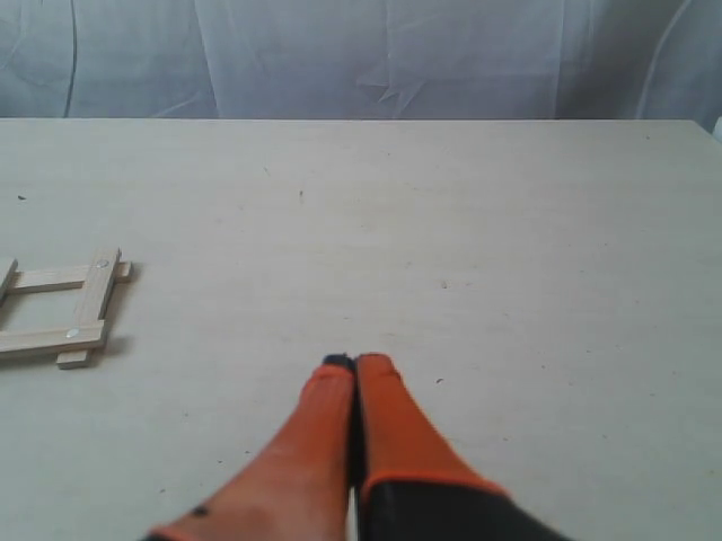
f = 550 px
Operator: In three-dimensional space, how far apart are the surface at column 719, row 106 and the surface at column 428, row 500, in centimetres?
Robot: 85.3cm.
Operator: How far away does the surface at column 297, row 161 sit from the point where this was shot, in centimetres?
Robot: 58.7cm.
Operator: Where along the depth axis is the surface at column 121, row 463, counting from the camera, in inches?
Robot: 11.8in.
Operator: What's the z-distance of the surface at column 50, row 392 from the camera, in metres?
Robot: 0.339m.
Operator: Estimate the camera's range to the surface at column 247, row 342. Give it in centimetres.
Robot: 37.1cm.
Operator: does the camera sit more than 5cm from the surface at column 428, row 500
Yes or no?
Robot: Yes.
